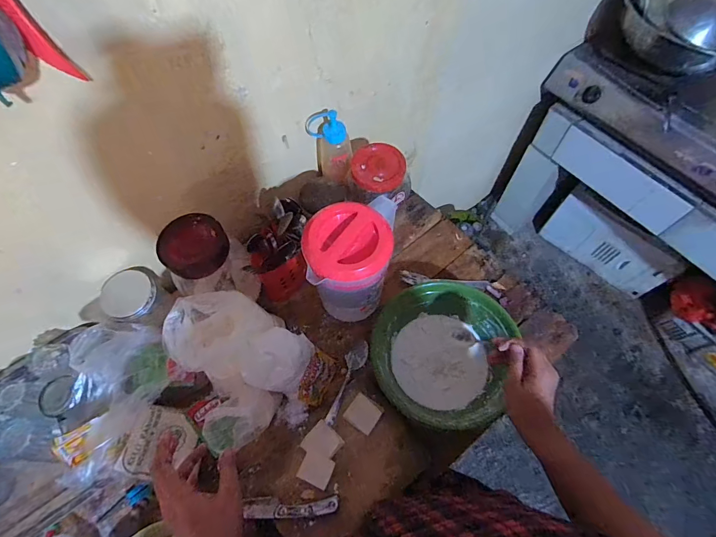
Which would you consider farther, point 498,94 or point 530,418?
point 498,94

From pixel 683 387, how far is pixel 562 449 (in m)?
1.473

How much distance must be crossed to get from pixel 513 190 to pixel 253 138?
1301 millimetres

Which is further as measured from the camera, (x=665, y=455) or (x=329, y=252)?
(x=665, y=455)

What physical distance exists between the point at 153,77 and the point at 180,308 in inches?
12.27

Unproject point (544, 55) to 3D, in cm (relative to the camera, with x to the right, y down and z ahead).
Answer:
(83.3, -95.3, 169.9)

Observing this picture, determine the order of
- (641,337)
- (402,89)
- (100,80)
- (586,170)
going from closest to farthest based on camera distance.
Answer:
(100,80)
(402,89)
(586,170)
(641,337)

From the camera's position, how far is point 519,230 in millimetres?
1696

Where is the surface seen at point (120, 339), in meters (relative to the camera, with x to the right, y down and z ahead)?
(-0.374, 0.112, 0.573)

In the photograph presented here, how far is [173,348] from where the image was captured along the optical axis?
20.02 inches

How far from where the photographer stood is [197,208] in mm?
654

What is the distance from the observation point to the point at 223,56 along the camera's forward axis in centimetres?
50.8

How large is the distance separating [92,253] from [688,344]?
1.982 meters

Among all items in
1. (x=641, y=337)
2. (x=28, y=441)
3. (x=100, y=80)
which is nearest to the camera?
(x=100, y=80)

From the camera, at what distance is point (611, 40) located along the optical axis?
43.45 inches

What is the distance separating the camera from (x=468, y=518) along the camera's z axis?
0.306 m

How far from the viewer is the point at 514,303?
0.720m

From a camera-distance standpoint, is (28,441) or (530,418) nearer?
(530,418)

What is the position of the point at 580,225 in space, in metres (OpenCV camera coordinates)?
(0.928, -0.177, 1.568)

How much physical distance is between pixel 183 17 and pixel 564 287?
167.3 centimetres

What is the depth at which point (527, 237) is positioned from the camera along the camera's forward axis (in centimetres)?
168.5

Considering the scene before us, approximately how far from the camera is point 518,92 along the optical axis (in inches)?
72.14

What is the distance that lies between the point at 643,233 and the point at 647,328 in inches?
17.40
